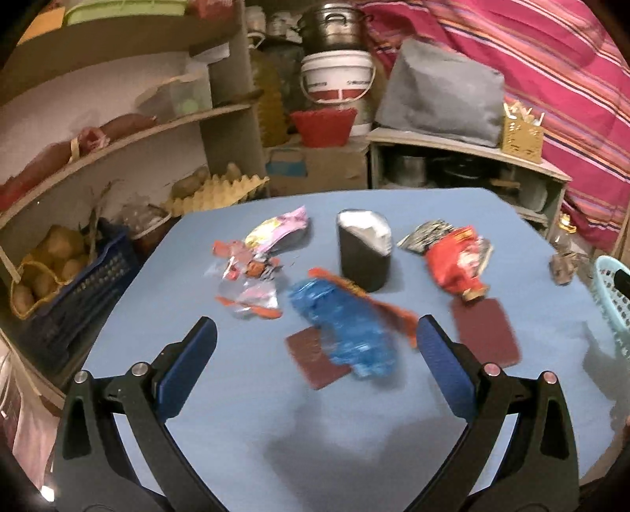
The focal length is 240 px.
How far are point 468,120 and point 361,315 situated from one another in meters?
0.813

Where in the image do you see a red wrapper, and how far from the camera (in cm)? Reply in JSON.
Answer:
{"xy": [457, 264], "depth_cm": 22.5}

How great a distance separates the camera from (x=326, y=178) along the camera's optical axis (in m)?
0.731

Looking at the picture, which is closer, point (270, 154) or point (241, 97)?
point (241, 97)

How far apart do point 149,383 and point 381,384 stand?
0.173 meters

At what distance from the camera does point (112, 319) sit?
25.1 cm

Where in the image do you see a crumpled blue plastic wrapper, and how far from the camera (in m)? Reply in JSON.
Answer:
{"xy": [346, 331], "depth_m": 0.153}

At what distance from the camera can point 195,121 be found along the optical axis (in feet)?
2.437

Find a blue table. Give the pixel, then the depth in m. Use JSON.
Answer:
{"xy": [244, 394], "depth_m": 0.177}

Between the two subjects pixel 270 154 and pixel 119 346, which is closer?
pixel 119 346

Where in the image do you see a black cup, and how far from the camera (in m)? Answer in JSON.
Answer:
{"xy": [364, 252], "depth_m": 0.231}

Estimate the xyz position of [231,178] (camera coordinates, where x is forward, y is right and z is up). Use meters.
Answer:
(0.770, -0.285, 0.248)

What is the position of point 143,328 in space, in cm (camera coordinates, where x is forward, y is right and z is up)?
(23.9, -21.5, -9.8)

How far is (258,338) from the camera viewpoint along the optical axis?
22.6cm

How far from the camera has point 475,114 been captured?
1.899 ft

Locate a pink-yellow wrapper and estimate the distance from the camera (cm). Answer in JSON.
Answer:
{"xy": [275, 228], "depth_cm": 33.0}

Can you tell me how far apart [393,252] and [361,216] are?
0.288 ft

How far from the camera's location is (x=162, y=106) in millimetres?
458

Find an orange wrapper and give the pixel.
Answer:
[370, 303]

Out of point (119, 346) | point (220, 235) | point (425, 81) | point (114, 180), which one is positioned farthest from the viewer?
point (425, 81)

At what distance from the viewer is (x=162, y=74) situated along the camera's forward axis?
0.515m

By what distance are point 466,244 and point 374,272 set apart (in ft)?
0.364

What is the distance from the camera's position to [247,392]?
0.178 meters
